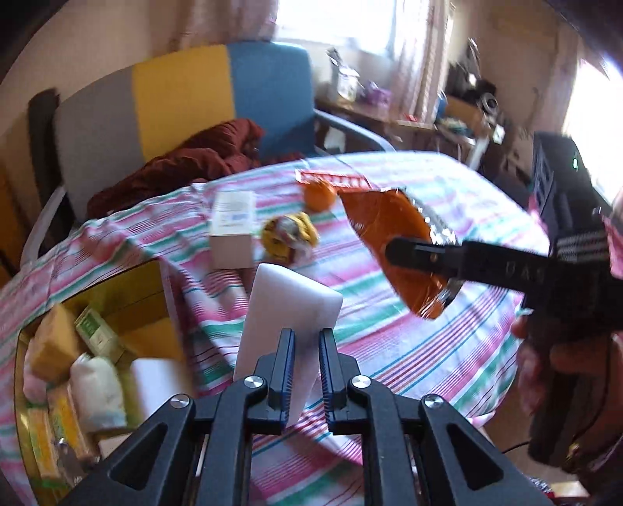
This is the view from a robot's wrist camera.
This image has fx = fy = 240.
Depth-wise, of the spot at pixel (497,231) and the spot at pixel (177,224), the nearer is the spot at pixel (177,224).
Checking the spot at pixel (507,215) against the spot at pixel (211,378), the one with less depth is the spot at pixel (211,378).
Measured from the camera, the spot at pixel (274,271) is 13 cm away.
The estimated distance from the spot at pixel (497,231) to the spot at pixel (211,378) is 59 cm.
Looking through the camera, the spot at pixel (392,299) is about 27 cm away.
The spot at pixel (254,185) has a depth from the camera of 42 cm.
